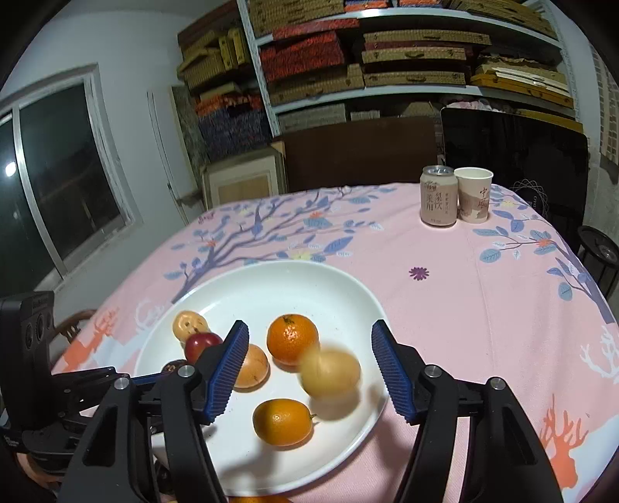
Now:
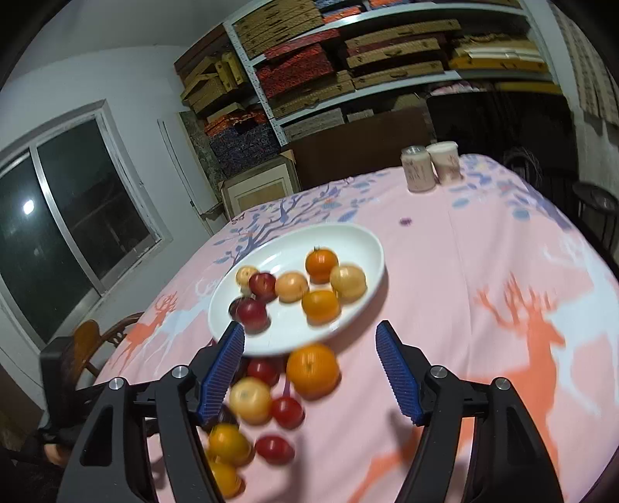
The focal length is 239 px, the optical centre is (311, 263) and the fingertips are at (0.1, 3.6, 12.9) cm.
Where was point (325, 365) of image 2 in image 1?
out of view
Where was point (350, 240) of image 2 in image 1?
[338, 295]
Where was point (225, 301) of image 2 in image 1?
[157, 357]
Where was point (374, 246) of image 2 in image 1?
[373, 311]
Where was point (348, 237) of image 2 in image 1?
[335, 290]
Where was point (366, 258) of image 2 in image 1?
[362, 327]
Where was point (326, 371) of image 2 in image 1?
out of view
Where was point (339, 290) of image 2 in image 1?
[313, 394]
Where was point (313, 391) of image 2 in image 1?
out of view
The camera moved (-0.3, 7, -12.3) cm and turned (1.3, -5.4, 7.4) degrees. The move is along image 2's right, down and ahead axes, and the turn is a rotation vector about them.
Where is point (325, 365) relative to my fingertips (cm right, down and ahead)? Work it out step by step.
Same point in image 1: out of view, so can't triangulate
Depth by eye ≈ 18.8 cm
Right of the camera ≈ 1.3 cm
Down from the camera ≈ 8.6 cm
Offset = (right, down, depth) - fingertips = (1.3, 8.6, 18.8) - (0.1, 3.6, 12.9) = (1.2, 5.0, 5.9) cm
If I closed now, would that point be between the fingertips? no
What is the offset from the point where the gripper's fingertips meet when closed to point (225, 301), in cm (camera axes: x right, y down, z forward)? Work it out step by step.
Same point in image 1: (157, 357)
Lens distortion: too large to triangulate
Depth by eye ≈ 35.1 cm
Right of the camera ≈ -13.3 cm
Down from the camera ≈ 5.8 cm
Offset = (right, down, depth) - fingertips = (-13.3, 5.8, 35.1) - (0.1, 3.6, 12.9) = (-13.4, 2.2, 22.2) cm
If I closed now, would that point be between the fingertips? no
